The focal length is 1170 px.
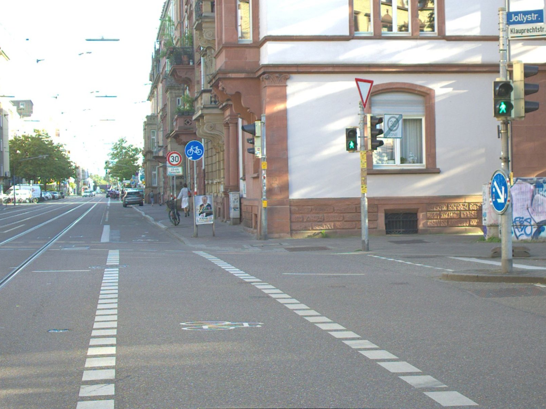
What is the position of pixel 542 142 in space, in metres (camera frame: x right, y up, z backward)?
(7.80, 1.78, -33.74)

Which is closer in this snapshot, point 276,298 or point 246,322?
point 246,322

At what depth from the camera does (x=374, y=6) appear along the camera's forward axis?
38.8 m

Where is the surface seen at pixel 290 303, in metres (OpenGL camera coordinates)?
(0.22, -1.25, -14.83)

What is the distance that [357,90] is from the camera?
109 ft

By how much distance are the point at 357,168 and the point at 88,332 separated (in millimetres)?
21675

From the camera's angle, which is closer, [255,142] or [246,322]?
[246,322]

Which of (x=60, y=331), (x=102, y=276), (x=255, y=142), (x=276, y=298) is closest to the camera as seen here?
(x=60, y=331)

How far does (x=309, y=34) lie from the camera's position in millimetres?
32994

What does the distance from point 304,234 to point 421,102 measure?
16.8 feet

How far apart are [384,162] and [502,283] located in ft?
55.2

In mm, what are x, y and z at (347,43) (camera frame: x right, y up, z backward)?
(2100, 4550, -33125)

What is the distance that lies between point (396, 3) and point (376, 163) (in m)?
12.4

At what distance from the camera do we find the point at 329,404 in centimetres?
806

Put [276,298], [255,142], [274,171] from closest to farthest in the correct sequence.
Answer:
[276,298] < [274,171] < [255,142]

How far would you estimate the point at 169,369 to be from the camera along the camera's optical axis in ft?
30.9

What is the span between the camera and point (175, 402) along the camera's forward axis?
8.06 metres

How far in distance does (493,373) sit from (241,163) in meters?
36.0

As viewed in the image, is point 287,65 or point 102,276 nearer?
point 102,276

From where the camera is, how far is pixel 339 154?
1305 inches

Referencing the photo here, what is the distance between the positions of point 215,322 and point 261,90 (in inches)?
871

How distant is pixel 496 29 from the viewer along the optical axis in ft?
111

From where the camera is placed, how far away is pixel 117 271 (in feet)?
68.4
